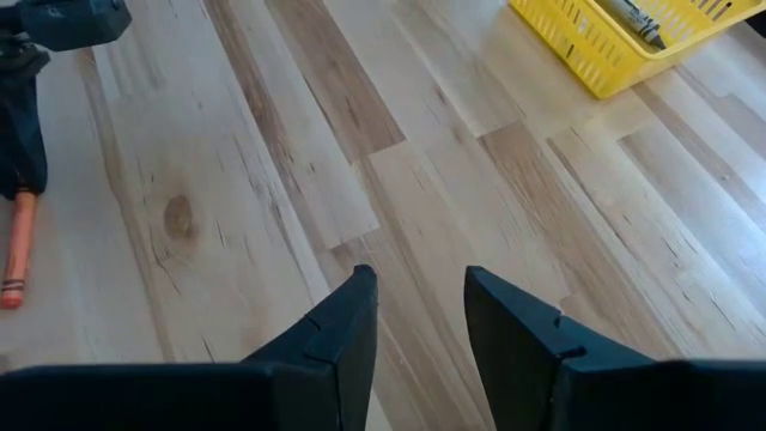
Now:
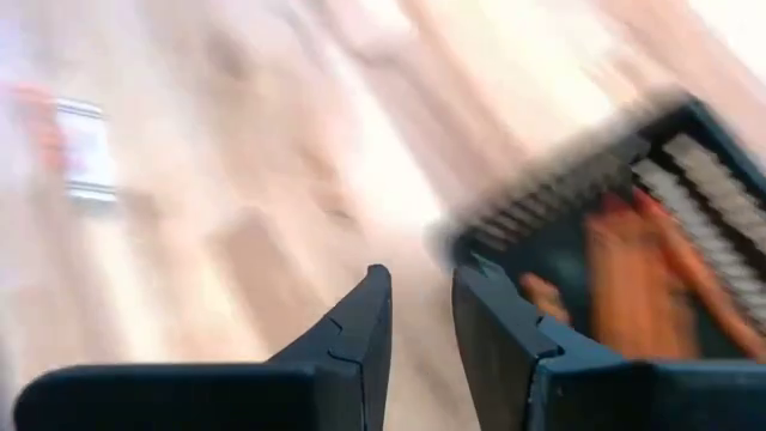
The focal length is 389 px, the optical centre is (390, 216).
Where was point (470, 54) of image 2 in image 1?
[437, 269]
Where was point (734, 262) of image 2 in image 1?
out of view
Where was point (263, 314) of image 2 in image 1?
out of view
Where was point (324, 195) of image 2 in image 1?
hidden
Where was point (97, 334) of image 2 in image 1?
out of view
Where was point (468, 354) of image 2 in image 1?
on the gripper
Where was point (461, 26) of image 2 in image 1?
[430, 239]
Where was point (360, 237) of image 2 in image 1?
out of view
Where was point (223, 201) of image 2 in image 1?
hidden
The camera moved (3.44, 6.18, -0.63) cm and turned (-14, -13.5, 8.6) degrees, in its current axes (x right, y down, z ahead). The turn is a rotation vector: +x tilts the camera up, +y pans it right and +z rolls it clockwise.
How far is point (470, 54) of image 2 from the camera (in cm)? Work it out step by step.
Match in image 1: (437, 269)
Lens distortion: small
With the camera's turn undone = (437, 269) rotated by (14, 13.5, -8.6) degrees = (535, 158)
Shift in y = 158 - 54 = 104 px
Pixels from centre = 158 - 216 = -58 px
Depth = (focal length * move down - pixels from centre * move ahead) / shift = (389 * 6.18 - (-58) * (-0.63)) / 104 = (2404.02 - 36.54) / 104 = 2367.48 / 104 = 22.8 cm
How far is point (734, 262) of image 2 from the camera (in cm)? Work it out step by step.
Match in image 1: out of view, so can't triangulate
Estimated depth ~ 16.2 cm
